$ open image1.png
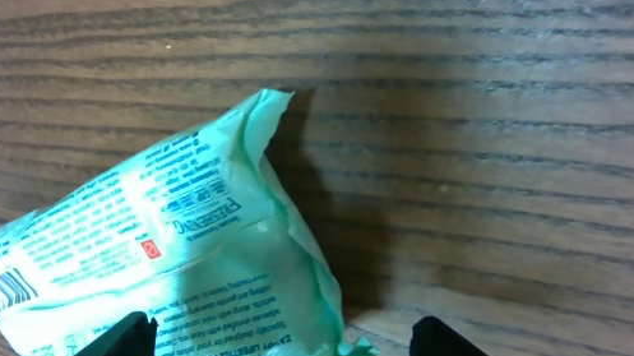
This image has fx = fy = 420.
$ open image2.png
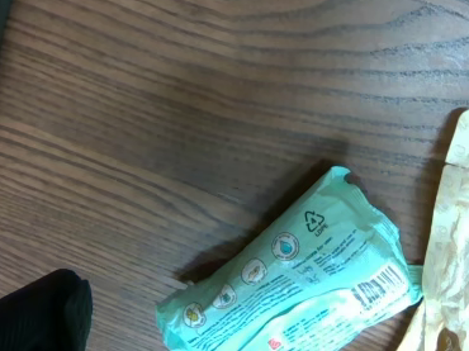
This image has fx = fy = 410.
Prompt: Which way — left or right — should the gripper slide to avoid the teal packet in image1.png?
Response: right

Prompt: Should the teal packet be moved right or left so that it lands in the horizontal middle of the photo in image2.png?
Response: left

